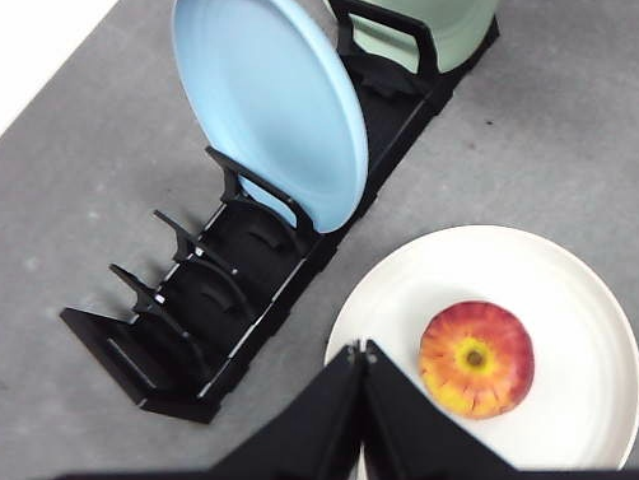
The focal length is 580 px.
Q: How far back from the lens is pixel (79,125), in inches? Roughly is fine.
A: approximately 27 in
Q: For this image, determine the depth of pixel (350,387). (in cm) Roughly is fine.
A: approximately 10 cm
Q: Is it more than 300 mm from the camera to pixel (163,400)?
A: yes
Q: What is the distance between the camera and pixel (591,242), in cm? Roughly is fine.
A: approximately 39 cm
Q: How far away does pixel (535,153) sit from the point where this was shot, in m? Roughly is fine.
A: approximately 0.44 m
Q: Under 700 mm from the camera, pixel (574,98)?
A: yes
